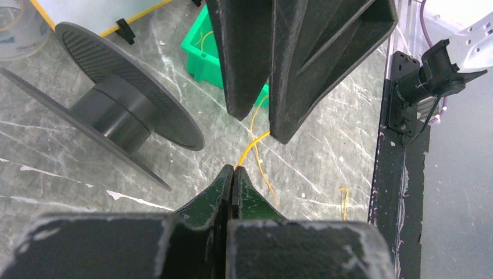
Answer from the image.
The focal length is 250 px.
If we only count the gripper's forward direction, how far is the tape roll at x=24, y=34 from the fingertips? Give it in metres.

It's 0.254 m.

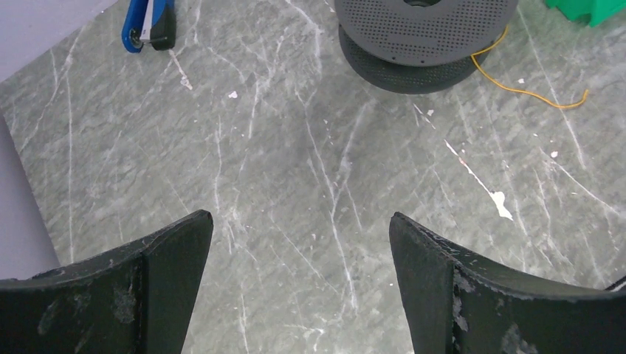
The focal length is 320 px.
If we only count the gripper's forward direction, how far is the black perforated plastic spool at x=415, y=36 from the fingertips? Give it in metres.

It's 0.253 m.

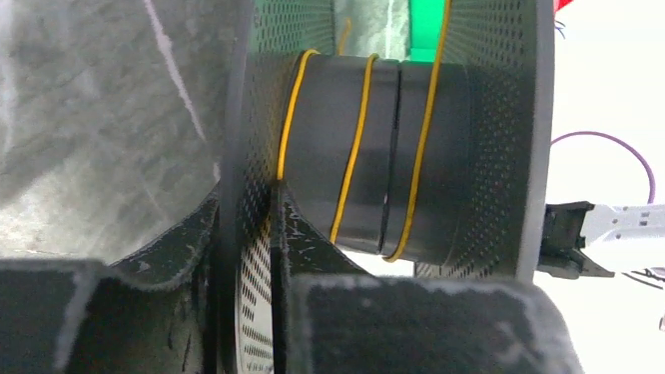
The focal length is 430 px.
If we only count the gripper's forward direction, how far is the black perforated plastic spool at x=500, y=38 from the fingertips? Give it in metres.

It's 0.015 m.

